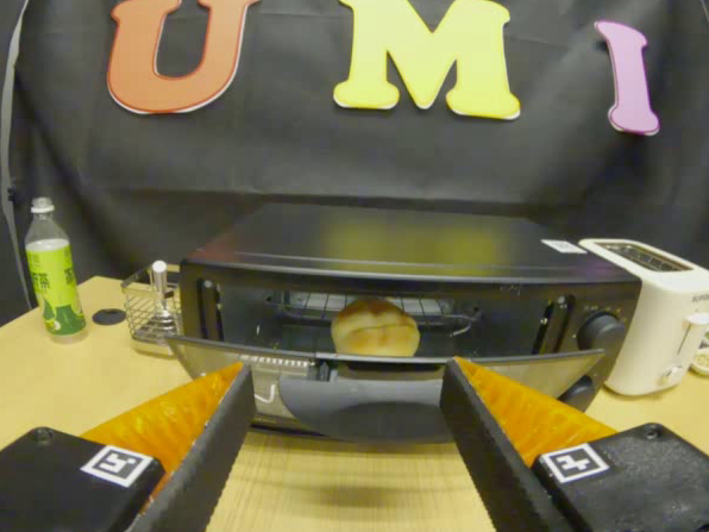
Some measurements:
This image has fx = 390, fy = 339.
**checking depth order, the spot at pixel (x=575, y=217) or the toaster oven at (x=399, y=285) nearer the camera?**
Of the spot at pixel (x=575, y=217) and the toaster oven at (x=399, y=285), the one in front from the camera's view is the toaster oven at (x=399, y=285).

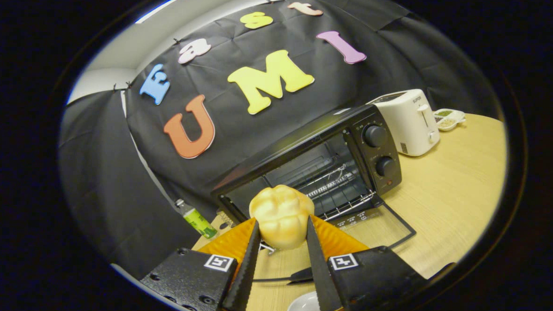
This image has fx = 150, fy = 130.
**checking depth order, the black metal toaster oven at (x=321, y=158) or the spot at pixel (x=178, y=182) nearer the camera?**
Of the black metal toaster oven at (x=321, y=158) and the spot at pixel (x=178, y=182), the one in front from the camera's view is the black metal toaster oven at (x=321, y=158).

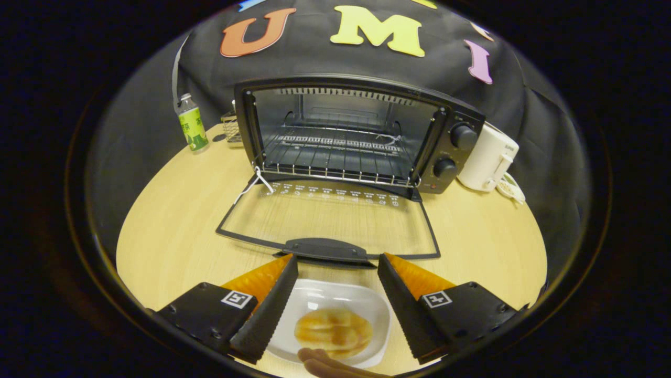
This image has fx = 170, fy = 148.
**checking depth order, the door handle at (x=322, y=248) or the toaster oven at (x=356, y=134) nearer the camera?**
Of the door handle at (x=322, y=248) and the toaster oven at (x=356, y=134), the one in front from the camera's view is the door handle.

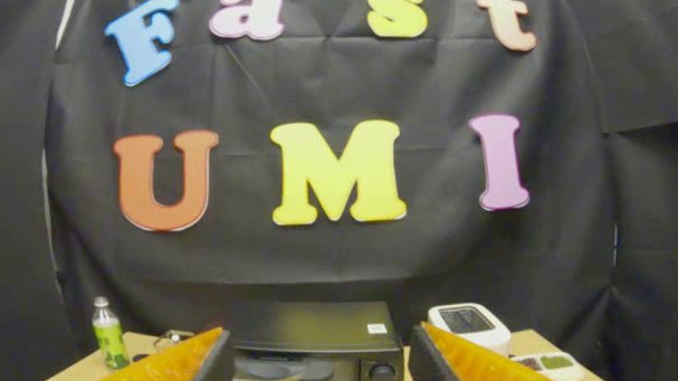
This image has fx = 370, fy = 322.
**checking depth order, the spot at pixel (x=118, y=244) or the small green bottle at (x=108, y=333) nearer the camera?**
Of the spot at pixel (x=118, y=244) and the small green bottle at (x=108, y=333), the one in front from the camera's view is the small green bottle at (x=108, y=333).

